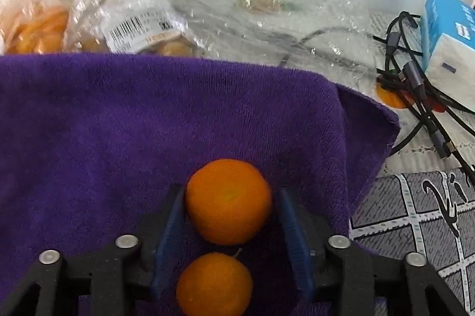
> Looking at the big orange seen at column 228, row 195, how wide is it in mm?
36 mm.
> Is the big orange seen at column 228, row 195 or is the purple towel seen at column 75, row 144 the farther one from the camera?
The purple towel.
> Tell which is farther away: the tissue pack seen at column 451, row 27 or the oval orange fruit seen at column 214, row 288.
The tissue pack.
